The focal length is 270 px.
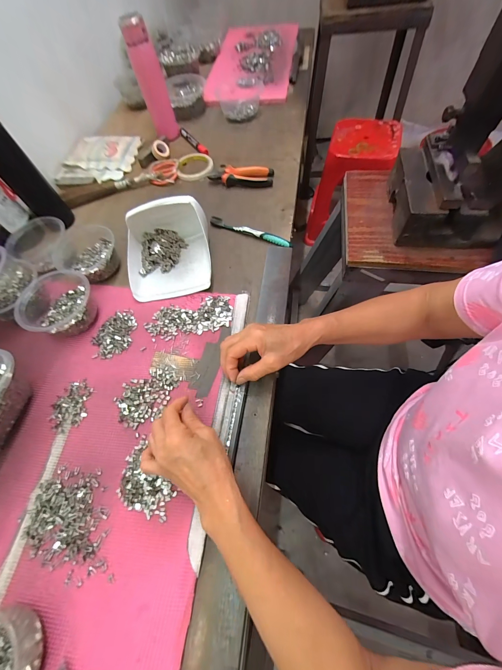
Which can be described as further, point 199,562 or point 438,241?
point 438,241

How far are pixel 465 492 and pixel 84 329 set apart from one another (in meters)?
0.545

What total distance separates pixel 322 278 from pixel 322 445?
27.15 inches

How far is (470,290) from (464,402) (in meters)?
0.135

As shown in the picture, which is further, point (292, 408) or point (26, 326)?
point (292, 408)

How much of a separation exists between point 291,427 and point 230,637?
0.333 m

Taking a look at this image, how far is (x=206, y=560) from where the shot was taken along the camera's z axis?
31.1cm

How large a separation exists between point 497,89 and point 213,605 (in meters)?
0.754

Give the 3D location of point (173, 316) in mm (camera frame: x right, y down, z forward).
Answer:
(-131, -31, 452)

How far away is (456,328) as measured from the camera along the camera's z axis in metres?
0.377

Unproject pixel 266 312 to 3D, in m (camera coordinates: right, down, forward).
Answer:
(0.026, -0.039, 0.454)

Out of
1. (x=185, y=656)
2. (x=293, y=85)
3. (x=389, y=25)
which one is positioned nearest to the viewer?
(x=185, y=656)

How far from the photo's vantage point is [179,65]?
2.753ft

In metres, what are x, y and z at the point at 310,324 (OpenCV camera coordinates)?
(0.082, -0.014, 0.364)

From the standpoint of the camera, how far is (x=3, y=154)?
18.45 inches

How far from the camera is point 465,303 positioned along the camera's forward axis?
0.316 meters

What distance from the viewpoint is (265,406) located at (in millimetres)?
390

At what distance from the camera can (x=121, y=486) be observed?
0.343 metres

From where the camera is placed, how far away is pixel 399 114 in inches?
45.81

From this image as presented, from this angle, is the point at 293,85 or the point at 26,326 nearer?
the point at 26,326

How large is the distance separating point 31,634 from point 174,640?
0.486 feet

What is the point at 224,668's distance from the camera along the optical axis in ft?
0.892

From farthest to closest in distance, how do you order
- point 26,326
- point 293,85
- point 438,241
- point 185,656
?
point 293,85, point 438,241, point 26,326, point 185,656
